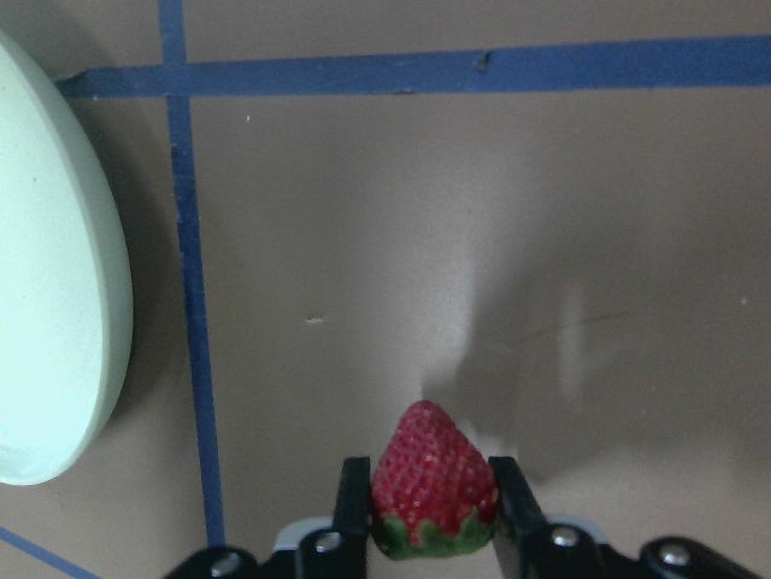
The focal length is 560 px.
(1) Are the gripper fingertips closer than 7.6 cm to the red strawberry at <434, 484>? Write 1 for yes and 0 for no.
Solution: 1
